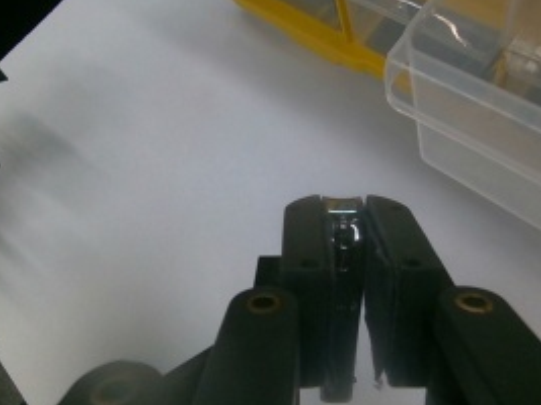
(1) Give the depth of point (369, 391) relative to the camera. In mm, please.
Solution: Approximately 271 mm.
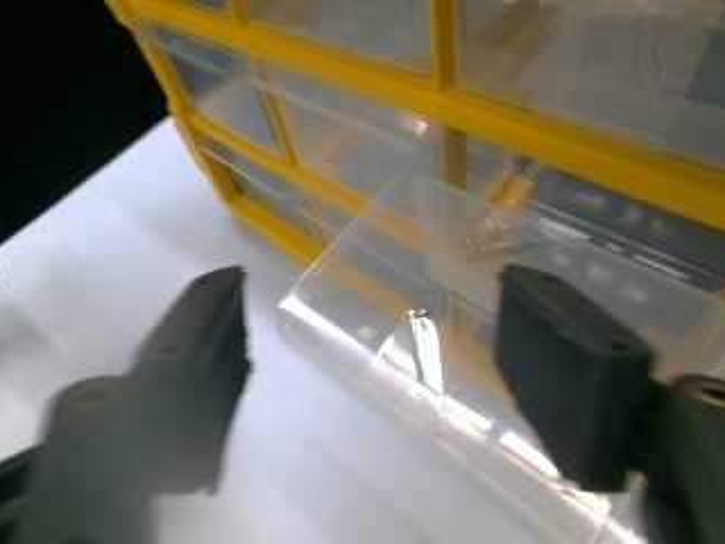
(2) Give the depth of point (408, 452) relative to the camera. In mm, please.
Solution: Approximately 318 mm.
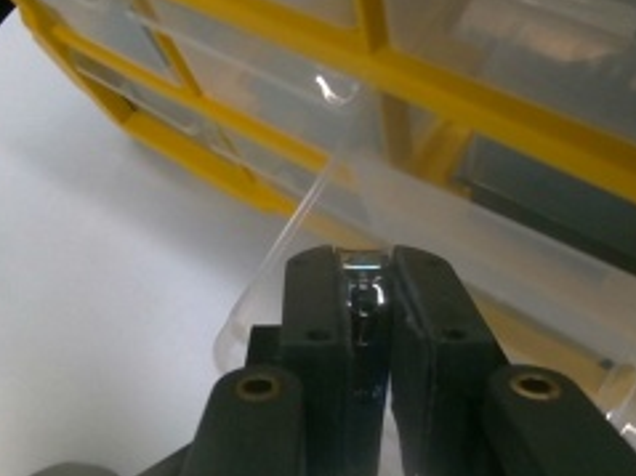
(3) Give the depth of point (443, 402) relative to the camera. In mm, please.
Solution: Approximately 76 mm.
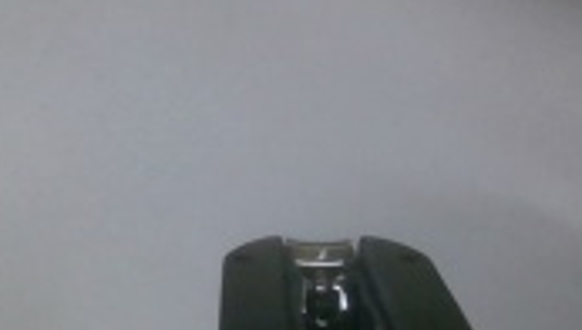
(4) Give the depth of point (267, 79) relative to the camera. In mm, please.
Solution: Approximately 200 mm.
